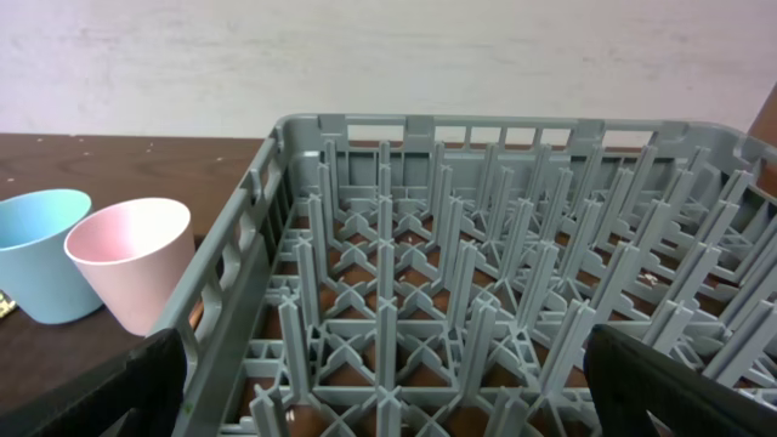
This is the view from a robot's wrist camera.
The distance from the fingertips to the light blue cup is 29.5 cm.
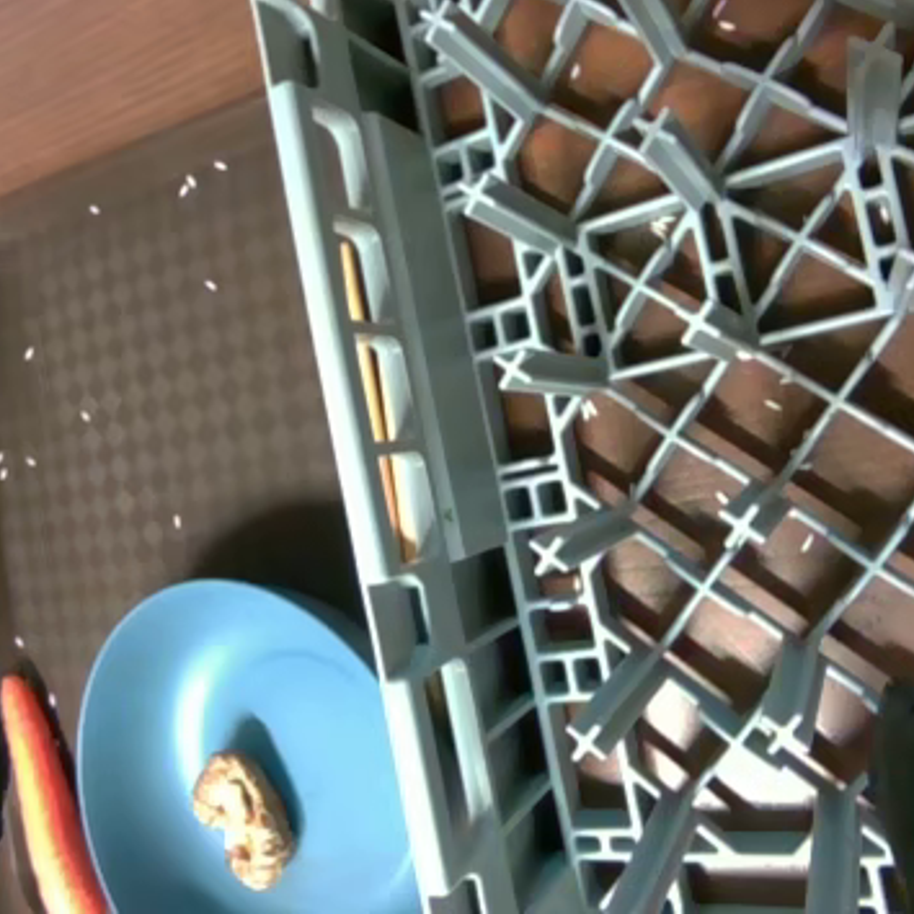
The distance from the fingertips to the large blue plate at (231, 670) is 32.6 cm.
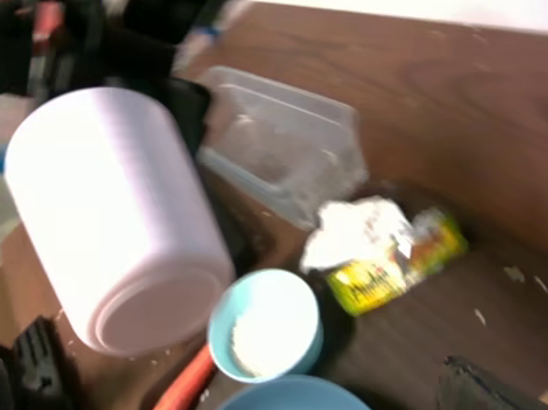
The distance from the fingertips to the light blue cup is 38.6 cm.
